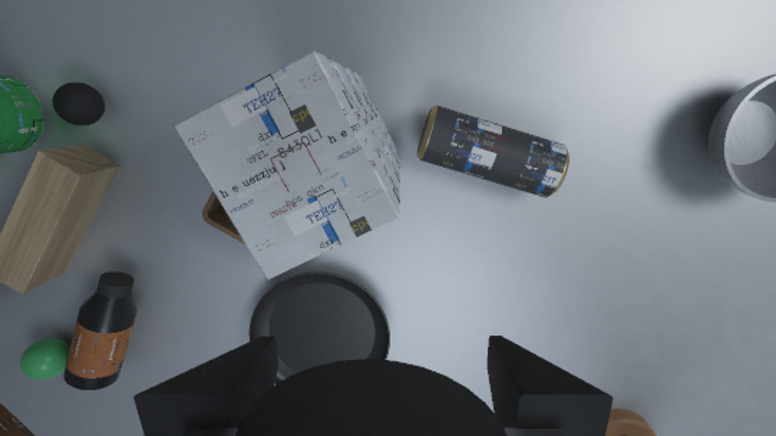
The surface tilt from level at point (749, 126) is 0°.
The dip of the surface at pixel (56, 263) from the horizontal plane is 90°.
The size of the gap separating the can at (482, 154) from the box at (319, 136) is 0.016m.
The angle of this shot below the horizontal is 75°.
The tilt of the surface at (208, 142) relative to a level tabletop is 0°.
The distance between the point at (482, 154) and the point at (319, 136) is 0.216m.
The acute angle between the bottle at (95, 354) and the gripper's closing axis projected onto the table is 68°.
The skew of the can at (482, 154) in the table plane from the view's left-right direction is 16°.
